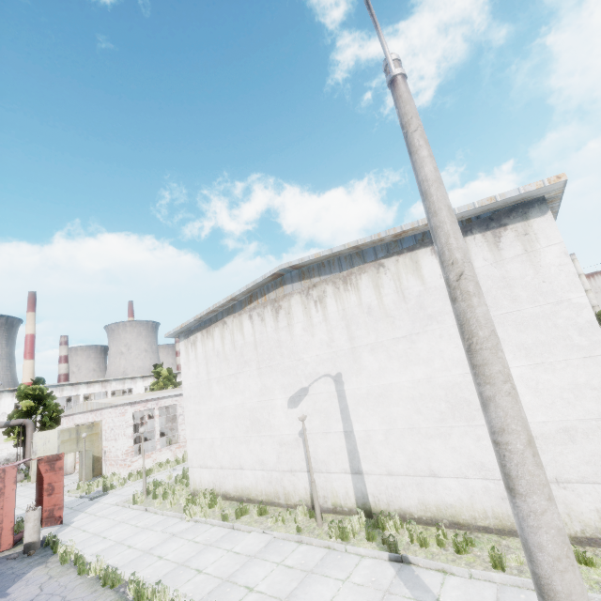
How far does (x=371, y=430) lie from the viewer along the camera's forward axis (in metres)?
9.70

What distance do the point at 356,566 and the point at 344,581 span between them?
0.57 m

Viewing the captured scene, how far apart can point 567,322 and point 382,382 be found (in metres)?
4.95

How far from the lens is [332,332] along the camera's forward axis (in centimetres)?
1089

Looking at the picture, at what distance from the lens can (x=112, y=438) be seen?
73.9ft

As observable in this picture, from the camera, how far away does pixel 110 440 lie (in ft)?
74.4

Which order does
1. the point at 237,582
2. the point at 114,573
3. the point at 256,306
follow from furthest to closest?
1. the point at 256,306
2. the point at 114,573
3. the point at 237,582

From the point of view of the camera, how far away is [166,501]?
13695 mm

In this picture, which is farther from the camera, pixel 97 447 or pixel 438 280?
pixel 97 447

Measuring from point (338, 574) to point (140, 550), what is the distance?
7.16 metres

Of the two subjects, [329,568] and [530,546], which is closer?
[530,546]

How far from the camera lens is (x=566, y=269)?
725cm

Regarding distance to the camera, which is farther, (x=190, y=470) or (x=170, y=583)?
(x=190, y=470)

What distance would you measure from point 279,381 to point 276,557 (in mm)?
5407

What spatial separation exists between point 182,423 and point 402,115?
89.6ft

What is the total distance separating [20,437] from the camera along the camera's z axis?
27.9 metres

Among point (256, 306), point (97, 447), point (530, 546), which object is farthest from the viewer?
point (97, 447)

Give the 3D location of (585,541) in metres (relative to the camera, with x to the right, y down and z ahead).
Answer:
(6.28, 5.31, 6.62)

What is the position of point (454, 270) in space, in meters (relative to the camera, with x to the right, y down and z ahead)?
(1.85, -0.35, 3.60)

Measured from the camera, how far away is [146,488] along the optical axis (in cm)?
1567

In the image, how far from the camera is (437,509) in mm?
8383

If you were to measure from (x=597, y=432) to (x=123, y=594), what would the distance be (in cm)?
1225

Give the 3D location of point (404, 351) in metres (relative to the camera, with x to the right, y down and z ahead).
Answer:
(3.22, 1.59, 9.33)
